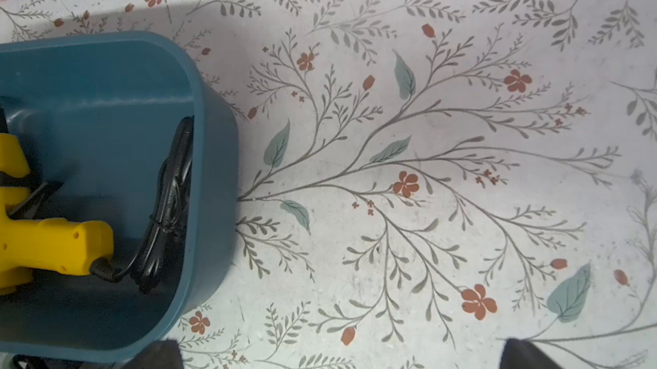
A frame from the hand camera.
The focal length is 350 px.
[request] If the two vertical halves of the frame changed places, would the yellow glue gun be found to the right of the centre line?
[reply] Yes
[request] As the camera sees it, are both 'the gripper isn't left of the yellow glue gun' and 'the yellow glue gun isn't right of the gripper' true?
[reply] Yes
